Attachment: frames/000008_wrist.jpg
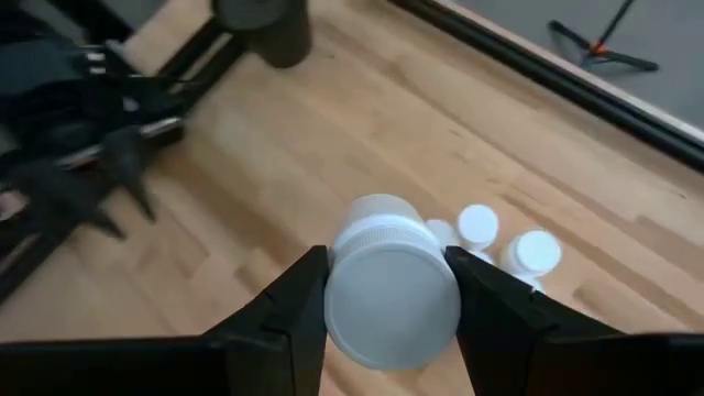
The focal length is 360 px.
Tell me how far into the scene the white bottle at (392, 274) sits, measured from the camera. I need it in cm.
8.8 cm

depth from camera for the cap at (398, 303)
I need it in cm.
8.9 cm

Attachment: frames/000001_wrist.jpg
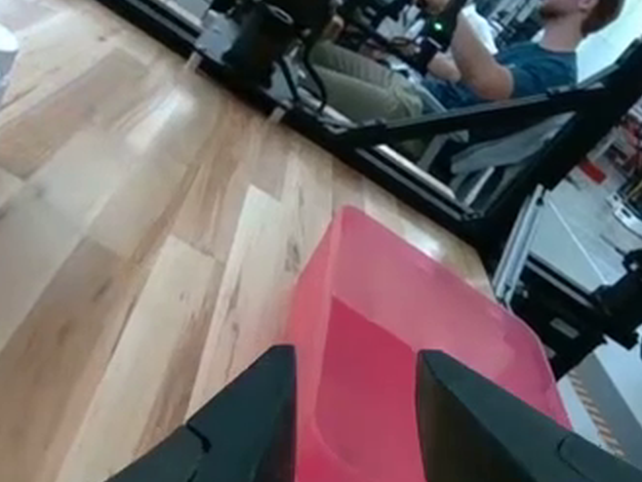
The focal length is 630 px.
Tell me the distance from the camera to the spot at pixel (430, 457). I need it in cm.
9.4 cm

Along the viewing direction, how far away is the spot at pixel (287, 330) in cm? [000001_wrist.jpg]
41.3 cm

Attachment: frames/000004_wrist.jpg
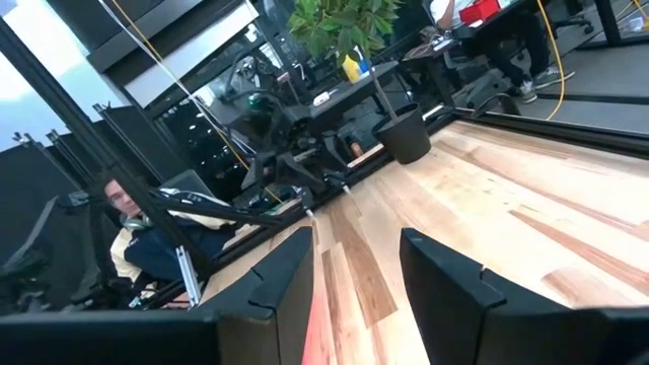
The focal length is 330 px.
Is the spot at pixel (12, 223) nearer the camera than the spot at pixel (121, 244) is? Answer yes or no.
no

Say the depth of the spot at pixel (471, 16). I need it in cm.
231.6 cm

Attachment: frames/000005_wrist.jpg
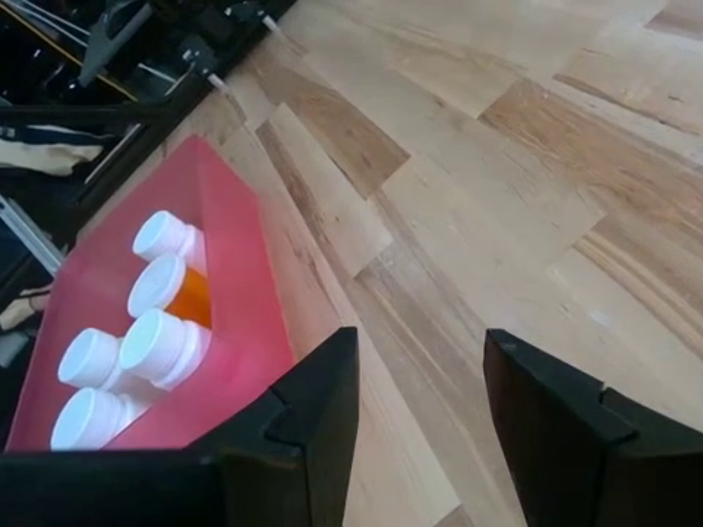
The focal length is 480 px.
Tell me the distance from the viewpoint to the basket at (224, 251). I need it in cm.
30.2 cm

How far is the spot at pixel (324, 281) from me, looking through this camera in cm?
31.1 cm

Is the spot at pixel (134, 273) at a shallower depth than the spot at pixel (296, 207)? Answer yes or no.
no

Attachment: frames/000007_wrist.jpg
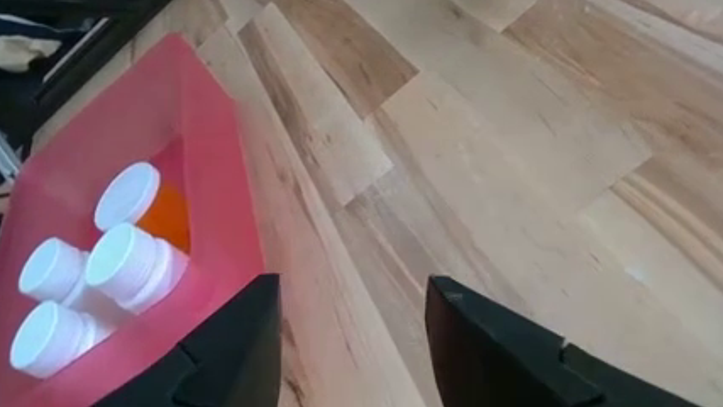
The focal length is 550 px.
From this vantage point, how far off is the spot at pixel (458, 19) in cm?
33.5 cm

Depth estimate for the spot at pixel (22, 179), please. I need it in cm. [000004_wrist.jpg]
202.3 cm

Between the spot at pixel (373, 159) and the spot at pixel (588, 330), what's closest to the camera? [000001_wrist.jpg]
the spot at pixel (373, 159)

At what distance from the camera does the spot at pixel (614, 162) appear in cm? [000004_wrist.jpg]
38.3 cm

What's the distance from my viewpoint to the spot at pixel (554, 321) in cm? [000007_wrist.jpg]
20.9 cm

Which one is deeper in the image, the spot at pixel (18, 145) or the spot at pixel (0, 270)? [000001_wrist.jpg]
the spot at pixel (18, 145)

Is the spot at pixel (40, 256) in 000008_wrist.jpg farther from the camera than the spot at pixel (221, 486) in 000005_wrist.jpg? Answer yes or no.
yes

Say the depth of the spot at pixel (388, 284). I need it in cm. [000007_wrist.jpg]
25.7 cm

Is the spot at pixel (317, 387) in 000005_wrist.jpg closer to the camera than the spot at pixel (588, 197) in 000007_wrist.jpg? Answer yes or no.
yes

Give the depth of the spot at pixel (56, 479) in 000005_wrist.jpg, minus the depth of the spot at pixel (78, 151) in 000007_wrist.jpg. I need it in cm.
-39.5 cm

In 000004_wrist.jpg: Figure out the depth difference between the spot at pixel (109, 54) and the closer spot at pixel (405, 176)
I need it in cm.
255.2 cm

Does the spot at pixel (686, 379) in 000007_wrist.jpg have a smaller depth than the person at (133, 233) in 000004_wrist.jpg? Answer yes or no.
yes

